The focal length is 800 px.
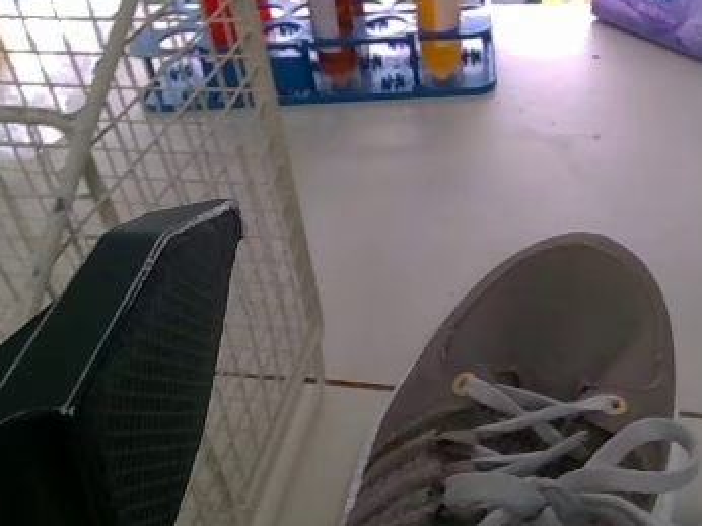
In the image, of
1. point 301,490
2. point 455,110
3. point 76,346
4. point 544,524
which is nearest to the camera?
point 76,346

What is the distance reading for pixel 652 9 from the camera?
0.524 m

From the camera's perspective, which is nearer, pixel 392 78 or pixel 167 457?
pixel 167 457

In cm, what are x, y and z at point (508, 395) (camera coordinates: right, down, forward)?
(4.9, 4.1, 24.7)

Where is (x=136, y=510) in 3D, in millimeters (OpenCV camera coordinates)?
(-18, 21, 70)

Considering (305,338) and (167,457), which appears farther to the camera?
(305,338)

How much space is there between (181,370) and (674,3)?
520 millimetres

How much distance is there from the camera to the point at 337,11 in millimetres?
523

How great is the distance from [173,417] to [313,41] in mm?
475

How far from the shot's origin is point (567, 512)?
0.678 feet

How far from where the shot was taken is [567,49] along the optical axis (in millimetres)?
541

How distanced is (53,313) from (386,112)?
0.460 meters

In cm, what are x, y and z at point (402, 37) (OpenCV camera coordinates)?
(3.5, -15.2, 53.1)

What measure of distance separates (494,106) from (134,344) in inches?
18.04

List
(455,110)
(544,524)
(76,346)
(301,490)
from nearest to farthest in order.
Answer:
(76,346)
(544,524)
(301,490)
(455,110)

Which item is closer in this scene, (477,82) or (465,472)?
(465,472)

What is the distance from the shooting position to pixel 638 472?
213mm

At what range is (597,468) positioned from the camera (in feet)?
0.704

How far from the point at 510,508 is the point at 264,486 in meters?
0.110

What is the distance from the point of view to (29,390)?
6.3cm

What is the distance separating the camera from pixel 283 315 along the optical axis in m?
0.306

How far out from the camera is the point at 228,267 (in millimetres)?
99

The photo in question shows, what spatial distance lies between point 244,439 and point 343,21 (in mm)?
327
